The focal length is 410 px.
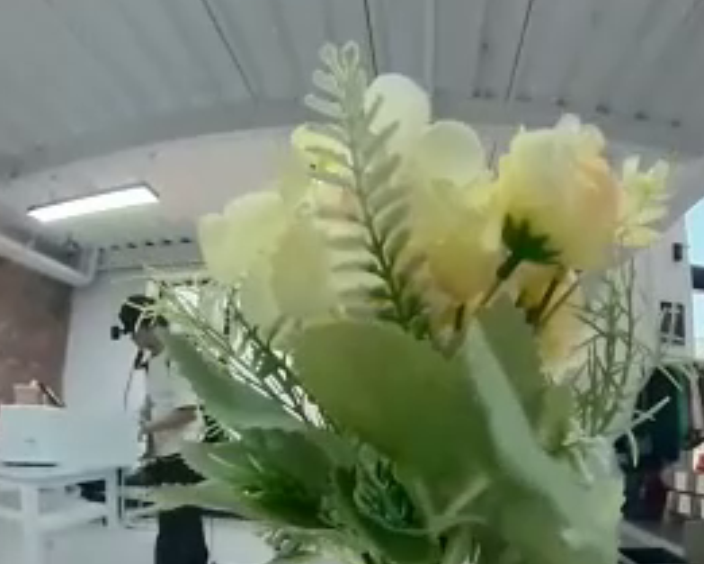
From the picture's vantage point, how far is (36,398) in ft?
5.690

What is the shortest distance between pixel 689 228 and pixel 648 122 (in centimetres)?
272.2

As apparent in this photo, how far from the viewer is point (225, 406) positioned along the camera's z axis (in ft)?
0.304

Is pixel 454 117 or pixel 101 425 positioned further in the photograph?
pixel 454 117

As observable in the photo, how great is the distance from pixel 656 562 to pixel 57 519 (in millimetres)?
2120

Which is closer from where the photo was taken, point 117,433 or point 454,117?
point 117,433

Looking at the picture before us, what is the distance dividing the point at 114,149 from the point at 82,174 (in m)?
0.864

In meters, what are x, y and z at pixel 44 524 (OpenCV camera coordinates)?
(-1.328, 0.888, 1.307)

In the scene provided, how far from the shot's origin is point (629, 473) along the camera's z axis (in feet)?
8.507

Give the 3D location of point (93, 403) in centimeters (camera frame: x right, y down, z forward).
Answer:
(-299.1, 119.9, 420.3)

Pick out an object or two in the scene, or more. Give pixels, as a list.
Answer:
- flowers [416, 292]

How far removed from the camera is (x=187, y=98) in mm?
2477

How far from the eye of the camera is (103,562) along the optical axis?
2.131 meters

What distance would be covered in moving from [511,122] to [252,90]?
1.462 meters

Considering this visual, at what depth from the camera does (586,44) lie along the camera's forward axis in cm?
181.1

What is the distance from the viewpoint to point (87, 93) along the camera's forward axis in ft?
7.762

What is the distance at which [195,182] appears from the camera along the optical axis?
339.2 cm
